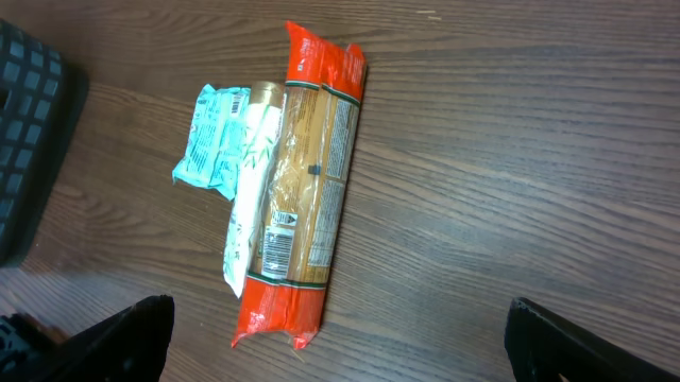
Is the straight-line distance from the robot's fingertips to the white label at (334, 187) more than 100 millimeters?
yep

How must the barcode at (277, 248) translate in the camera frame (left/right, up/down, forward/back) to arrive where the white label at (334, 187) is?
right: 50 millimeters, up: 55 millimeters, forward: 25 millimeters

